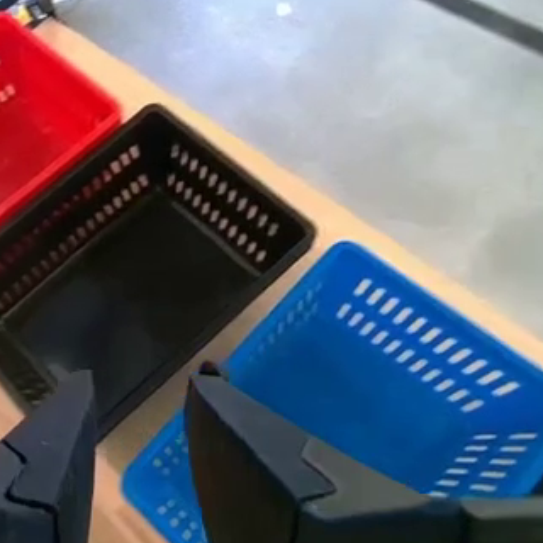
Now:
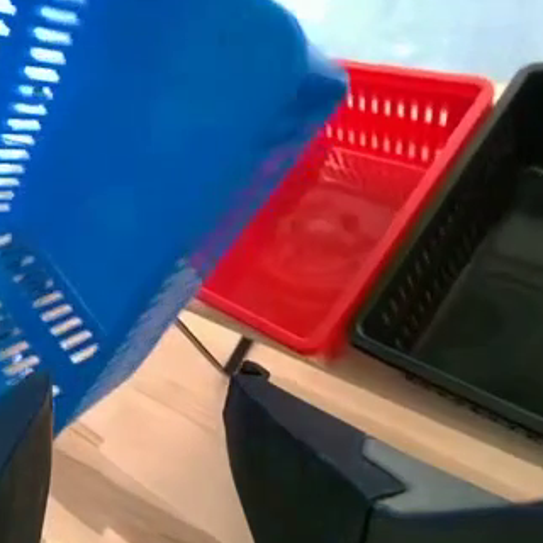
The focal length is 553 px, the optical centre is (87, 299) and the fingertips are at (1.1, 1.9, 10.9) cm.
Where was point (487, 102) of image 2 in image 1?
[114, 122]
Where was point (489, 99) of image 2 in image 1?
[116, 120]
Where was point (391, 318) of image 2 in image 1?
out of view
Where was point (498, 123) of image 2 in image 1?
[121, 138]
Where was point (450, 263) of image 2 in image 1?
[62, 245]
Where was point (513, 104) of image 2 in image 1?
[135, 128]
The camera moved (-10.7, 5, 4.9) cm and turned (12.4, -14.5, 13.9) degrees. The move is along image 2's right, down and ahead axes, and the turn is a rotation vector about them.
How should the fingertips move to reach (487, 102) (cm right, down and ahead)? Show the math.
Match in image 1: (114, 122)
Lens distortion: small
Corrected for the turn = (114, 122) rotated by (-12.4, 14.5, -13.9) degrees = (224, 225)
Parallax in x = 224 - 487 = -263 px
Pixels from centre = 224 - 87 = 137 px
Depth = (focal length * move right - pixels from centre * move ahead) / parallax = (553 * (-10.7) - 137 * 4.9) / (-263) = (-5917.1 - 671.3) / (-263) = -6588.4 / (-263) = 25.1 cm
Right of the camera: about 18.5 cm
Down from the camera: about -9.1 cm
From the fingertips = (right, down, depth) - fingertips = (18.5, -9.1, 25.1) - (1.1, 1.9, 10.9) = (17.4, -11.0, 14.2) cm
Between the fingers? no
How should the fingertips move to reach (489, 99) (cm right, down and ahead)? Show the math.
Match in image 1: (116, 120)
Lens distortion: small
Corrected for the turn = (116, 120) rotated by (-12.4, 14.5, -13.9) degrees = (226, 222)
Parallax in x = 226 - 489 = -263 px
Pixels from centre = 226 - 87 = 139 px
Depth = (focal length * move right - pixels from centre * move ahead) / parallax = (553 * (-10.7) - 139 * 4.9) / (-263) = (-5917.1 - 681.1) / (-263) = -6598.2 / (-263) = 25.1 cm
Right of the camera: about 18.5 cm
Down from the camera: about -9.2 cm
From the fingertips = (right, down, depth) - fingertips = (18.5, -9.2, 25.1) - (1.1, 1.9, 10.9) = (17.4, -11.1, 14.2) cm
Between the fingers? no
